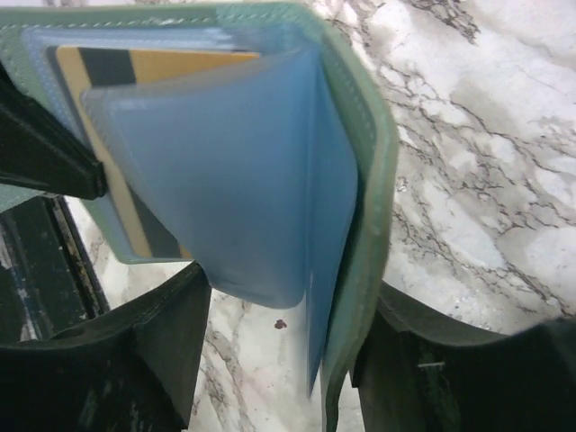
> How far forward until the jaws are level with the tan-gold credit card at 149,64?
approximately 0.9 cm
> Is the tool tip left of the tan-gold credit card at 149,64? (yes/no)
no
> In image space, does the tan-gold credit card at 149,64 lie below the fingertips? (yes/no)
no
